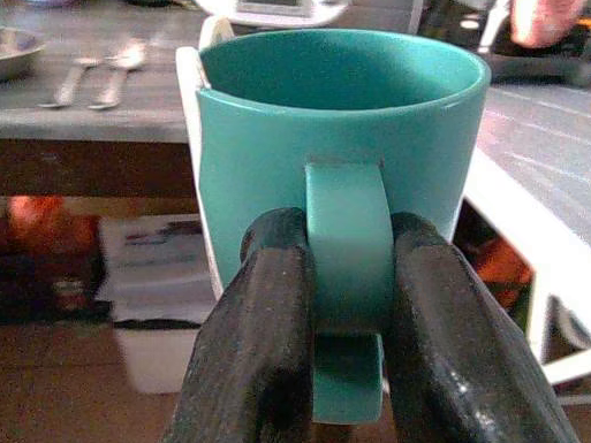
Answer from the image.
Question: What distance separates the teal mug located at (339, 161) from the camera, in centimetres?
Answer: ~9.0 centimetres

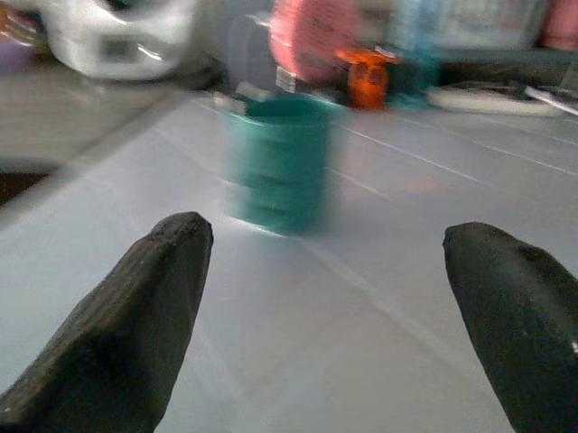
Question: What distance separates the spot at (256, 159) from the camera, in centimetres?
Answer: ~24.7 centimetres

